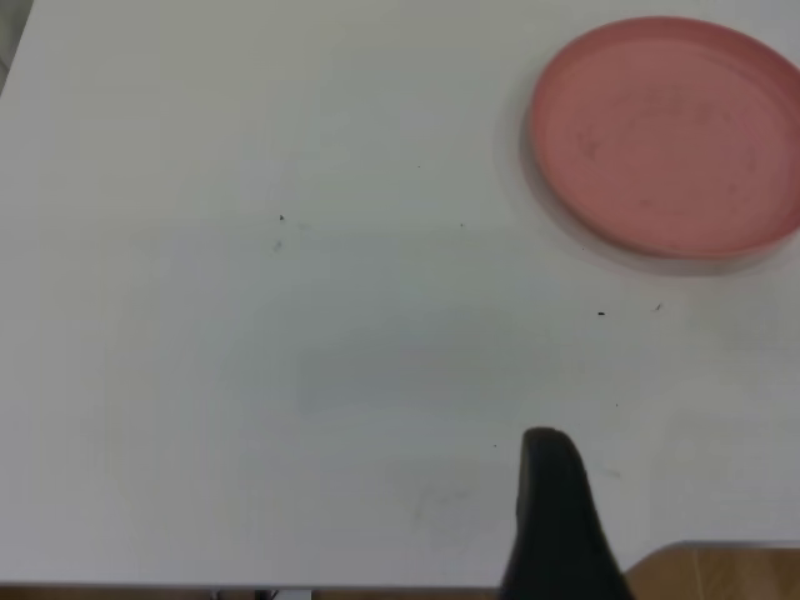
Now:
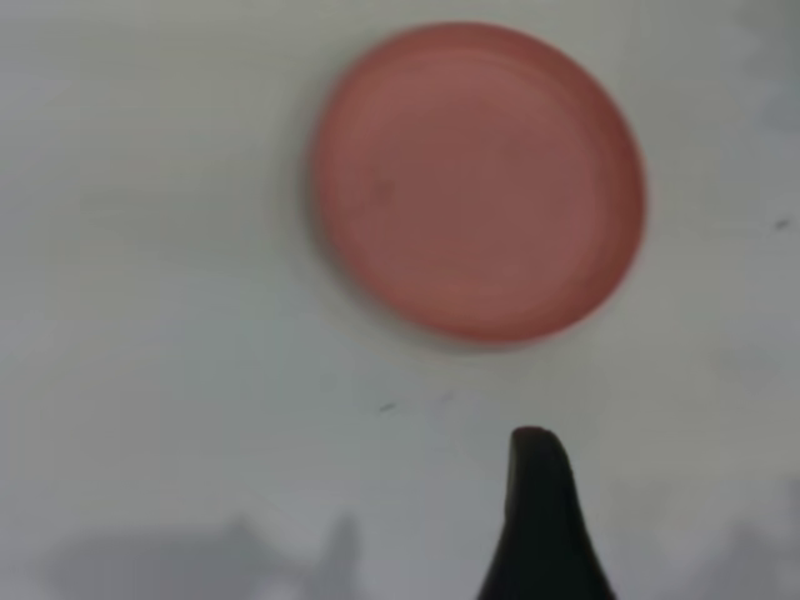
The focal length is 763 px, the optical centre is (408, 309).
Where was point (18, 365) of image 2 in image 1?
[320, 267]
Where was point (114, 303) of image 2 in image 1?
[388, 227]
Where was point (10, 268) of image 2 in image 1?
[316, 203]
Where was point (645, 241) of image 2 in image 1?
out of view
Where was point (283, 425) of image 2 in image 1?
[517, 319]
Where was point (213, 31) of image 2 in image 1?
[461, 43]
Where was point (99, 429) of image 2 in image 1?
[377, 313]
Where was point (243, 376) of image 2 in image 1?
[484, 281]
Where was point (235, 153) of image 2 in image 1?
[478, 124]
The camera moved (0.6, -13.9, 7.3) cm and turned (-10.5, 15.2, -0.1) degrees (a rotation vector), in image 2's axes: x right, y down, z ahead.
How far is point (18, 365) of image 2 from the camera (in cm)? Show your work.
In image 1: (320, 267)
Lens distortion: small
With the camera's turn undone = (320, 267) rotated by (10.5, -15.2, 0.1) degrees = (97, 114)
Parallax in y = 114 - 365 = -251 px
Pixels from centre = 114 - 309 = -195 px
Depth = (focal length · move down - pixels from centre · move ahead) / parallax = (763 · (-13.9) - (-195) · 7.3) / (-251) = (-10605.7 - (-1423.5)) / (-251) = -9182.2 / (-251) = 36.6 cm
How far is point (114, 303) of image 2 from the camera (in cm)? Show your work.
In image 1: (388, 227)
Lens distortion: small
With the camera's turn undone = (388, 227) rotated by (10.5, -15.2, 0.1) degrees = (174, 73)
Parallax in y = 73 - 303 = -230 px
Pixels from centre = 73 - 309 = -236 px
Depth = (focal length · move down - pixels from centre · move ahead) / parallax = (763 · (-13.9) - (-236) · 7.3) / (-230) = (-10605.7 - (-1722.8)) / (-230) = -8882.9 / (-230) = 38.6 cm
